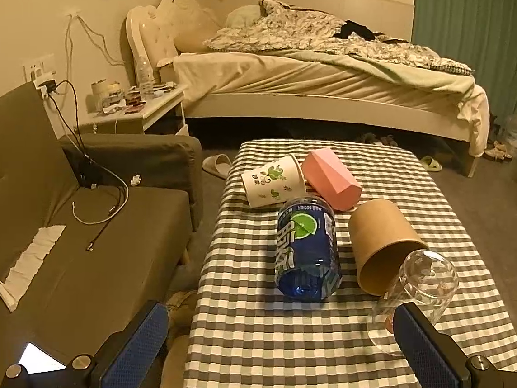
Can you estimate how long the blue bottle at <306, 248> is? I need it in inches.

Looks like 4.6 in.

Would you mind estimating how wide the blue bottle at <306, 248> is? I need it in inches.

About 2.5 in across.

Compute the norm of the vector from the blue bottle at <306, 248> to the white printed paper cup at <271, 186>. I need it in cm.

approx 13.5 cm

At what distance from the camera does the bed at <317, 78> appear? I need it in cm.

126.0 cm or so.

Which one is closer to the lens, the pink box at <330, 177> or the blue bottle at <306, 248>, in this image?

Pretty sure it's the blue bottle.

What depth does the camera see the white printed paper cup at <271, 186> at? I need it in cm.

Estimated at 37.5 cm.

